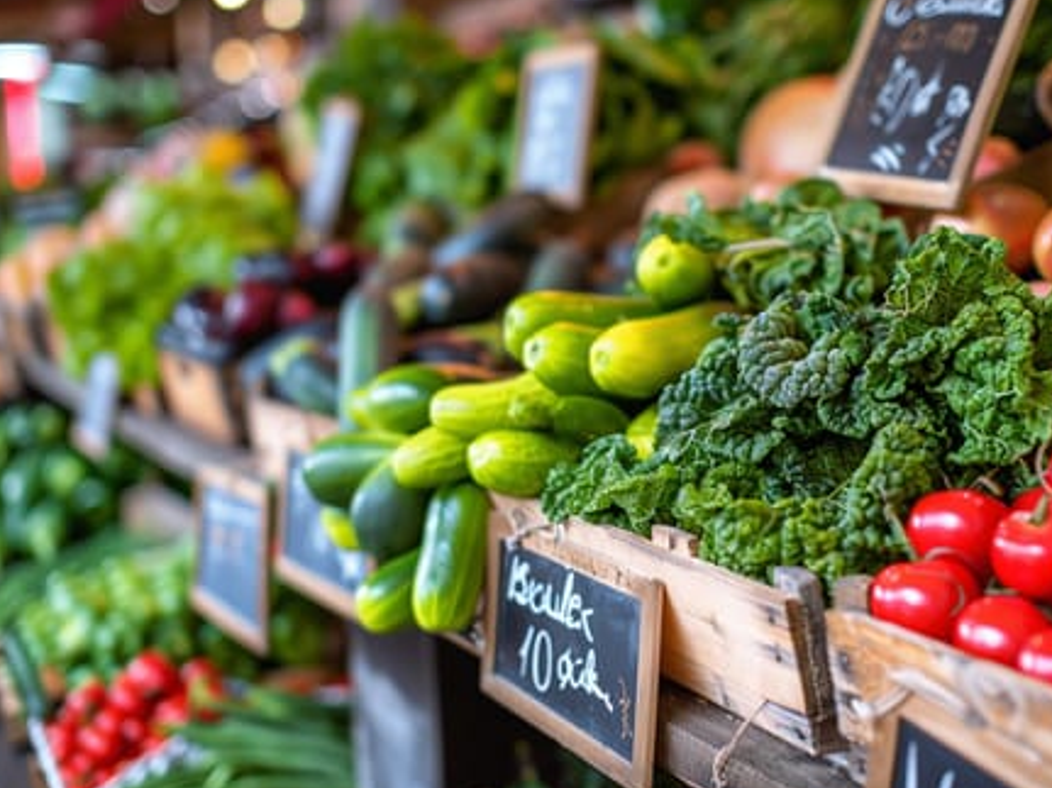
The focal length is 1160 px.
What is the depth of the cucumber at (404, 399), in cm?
147.3
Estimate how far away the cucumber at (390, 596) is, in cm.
140.0
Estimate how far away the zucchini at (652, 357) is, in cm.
126.6
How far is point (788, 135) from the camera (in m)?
2.121
